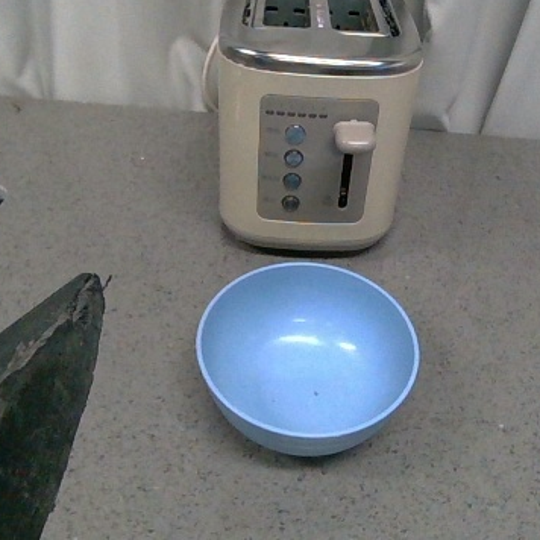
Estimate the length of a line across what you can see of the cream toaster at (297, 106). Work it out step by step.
Actual span ≈ 14.3 cm
Edge pixels: (219, 106), (411, 106)
Span in pixels = 411 - 219 = 192 px
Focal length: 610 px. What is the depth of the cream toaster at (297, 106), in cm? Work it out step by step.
Depth = focal length * actual span / span in pixels = 610 * 14.3 / 192 = 45.4 cm
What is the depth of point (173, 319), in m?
0.45
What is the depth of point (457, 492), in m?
0.35
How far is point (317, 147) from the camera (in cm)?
44.9
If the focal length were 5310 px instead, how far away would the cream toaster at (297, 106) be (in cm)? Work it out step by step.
Depth = focal length * actual span / span in pixels = 5310 * 14.3 / 192 = 395.5 cm
